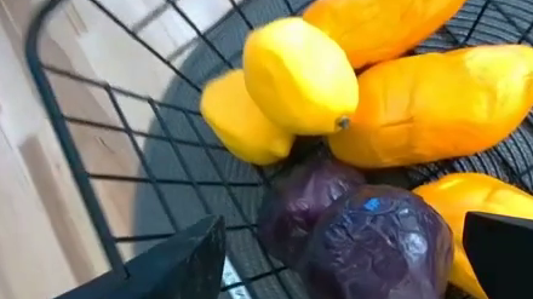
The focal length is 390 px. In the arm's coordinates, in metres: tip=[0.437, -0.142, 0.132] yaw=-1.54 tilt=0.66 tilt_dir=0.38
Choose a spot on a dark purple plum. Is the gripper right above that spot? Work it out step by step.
Dark purple plum: pixel (373, 270)
Going straight down, the gripper lands at: (365, 238)
Error right in the picture ≈ 0.003 m
Error up in the picture ≈ -0.012 m
Picture right, in the arm's axes = (cos(yaw), sin(yaw)) = (cos(-1.54), sin(-1.54)) = (0.031, -1.000)
Picture up, in the arm's axes = (-sin(yaw), cos(yaw)) = (1.000, 0.031)
Move = error right × picture right + error up × picture up = 0.003 × (0.031, -1.000) + (-0.012) × (1.000, 0.031) = (-0.012, -0.003) m
New position = tip + move = (0.437, -0.142) + (-0.012, -0.003) = (0.425, -0.145) m
Distance to move = √((-0.012)² + (-0.003)²) = 0.012 m
Lined up (within 0.02 m)? 0.012 < 0.02, so yes
